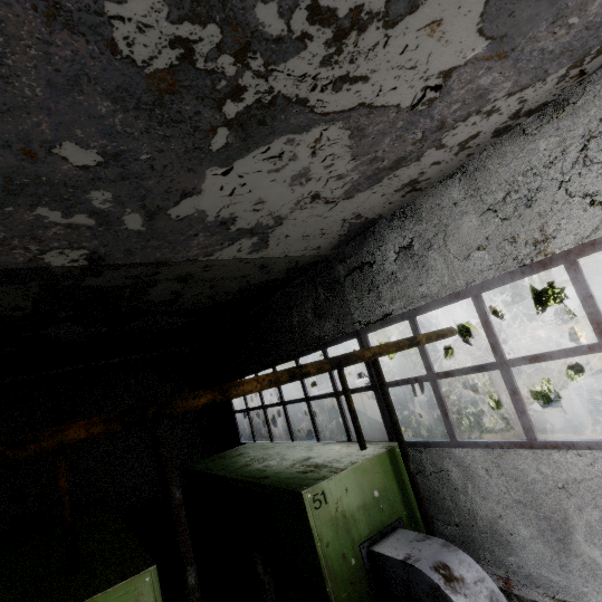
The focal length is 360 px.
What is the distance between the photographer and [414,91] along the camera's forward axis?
3.71m

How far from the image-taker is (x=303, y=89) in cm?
325

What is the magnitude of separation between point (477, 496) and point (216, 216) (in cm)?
613

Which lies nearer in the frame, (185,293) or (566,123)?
(566,123)

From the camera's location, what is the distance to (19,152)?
2.96 metres

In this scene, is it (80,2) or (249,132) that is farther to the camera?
(249,132)

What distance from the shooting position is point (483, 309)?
5.68 m

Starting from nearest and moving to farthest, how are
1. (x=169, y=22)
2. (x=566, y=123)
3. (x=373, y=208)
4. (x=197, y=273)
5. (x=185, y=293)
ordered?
(x=169, y=22), (x=566, y=123), (x=373, y=208), (x=197, y=273), (x=185, y=293)

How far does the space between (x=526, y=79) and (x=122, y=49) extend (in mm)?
4136

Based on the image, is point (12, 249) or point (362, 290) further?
point (362, 290)

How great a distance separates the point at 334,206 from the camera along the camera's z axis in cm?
578

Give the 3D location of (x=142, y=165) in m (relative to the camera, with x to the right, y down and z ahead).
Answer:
(-1.62, -1.37, 3.57)

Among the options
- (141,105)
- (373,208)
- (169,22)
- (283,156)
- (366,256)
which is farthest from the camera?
(366,256)

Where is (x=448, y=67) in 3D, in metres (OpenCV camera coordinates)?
(1.41, -2.25, 3.53)

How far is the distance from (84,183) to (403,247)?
5.15 m

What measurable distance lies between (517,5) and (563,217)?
2643mm

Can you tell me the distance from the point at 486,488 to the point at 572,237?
4.05 metres

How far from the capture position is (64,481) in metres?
4.19

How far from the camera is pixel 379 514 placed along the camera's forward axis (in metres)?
5.36

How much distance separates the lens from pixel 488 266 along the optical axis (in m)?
5.50

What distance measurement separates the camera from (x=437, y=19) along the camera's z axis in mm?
2960

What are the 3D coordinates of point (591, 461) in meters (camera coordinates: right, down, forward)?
(3.71, 2.07, 4.74)

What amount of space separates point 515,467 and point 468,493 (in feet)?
3.51
